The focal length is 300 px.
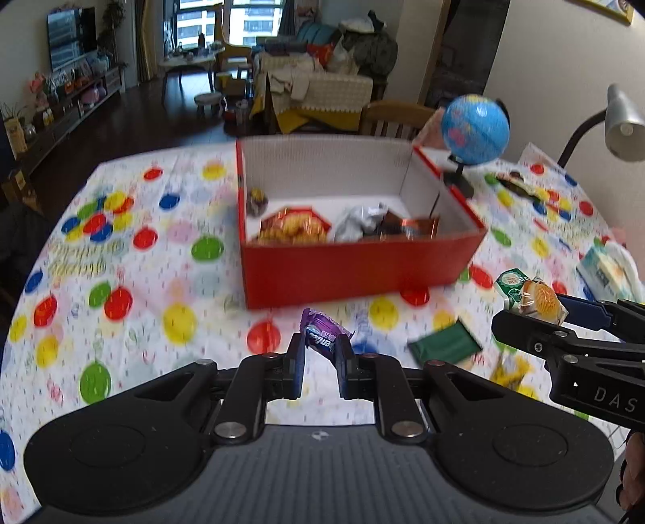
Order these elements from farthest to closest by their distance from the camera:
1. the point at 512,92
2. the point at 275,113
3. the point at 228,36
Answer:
the point at 228,36 → the point at 275,113 → the point at 512,92

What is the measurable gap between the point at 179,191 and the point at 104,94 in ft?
12.003

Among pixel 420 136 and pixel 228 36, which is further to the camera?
pixel 228 36

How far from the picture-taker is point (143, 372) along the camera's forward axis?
258mm

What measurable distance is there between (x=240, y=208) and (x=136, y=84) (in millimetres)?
4695

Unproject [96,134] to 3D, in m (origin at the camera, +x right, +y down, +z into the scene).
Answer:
(-2.167, -1.307, 2.117)

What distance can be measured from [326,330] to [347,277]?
0.161 metres

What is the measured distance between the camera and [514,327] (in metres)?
0.137

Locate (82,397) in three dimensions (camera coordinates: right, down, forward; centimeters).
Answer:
(-24.8, 13.5, 22.1)

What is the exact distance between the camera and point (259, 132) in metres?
2.161

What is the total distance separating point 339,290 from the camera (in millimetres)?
328

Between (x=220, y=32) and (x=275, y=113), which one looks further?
(x=220, y=32)

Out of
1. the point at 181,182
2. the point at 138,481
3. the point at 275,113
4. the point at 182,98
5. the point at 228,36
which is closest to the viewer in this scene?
the point at 138,481

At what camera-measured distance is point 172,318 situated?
30.3 cm

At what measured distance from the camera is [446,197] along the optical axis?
37.4 cm

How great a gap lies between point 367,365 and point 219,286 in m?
0.274

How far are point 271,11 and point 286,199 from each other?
15.381ft

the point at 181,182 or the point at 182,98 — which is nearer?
the point at 181,182

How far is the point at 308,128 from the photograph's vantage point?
1978mm

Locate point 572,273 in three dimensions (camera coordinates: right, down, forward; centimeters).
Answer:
(49.7, 1.0, 43.7)

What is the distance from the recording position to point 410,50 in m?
1.634

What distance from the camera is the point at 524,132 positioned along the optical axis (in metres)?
0.864

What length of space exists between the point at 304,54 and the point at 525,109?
1.875 meters
